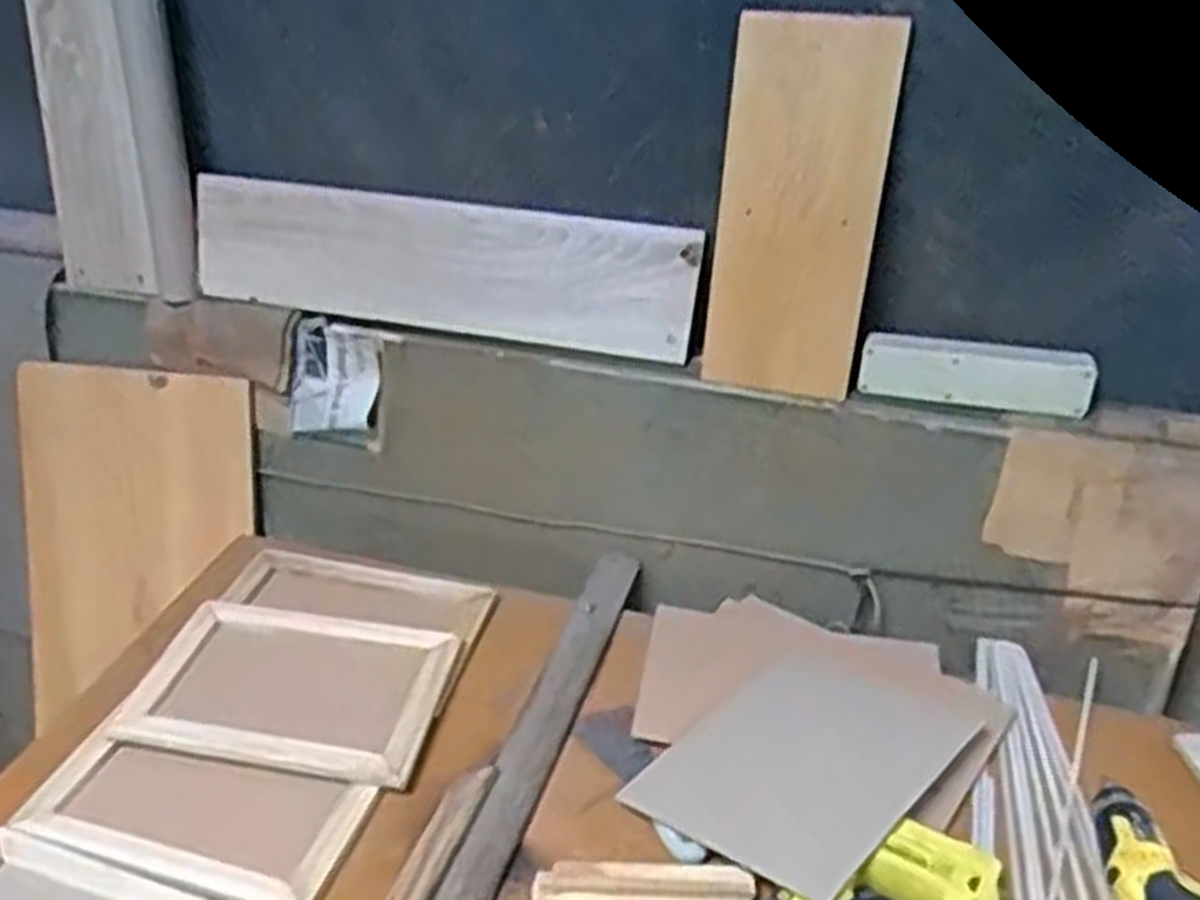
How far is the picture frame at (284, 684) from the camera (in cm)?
109.5
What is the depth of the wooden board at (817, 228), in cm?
109.9
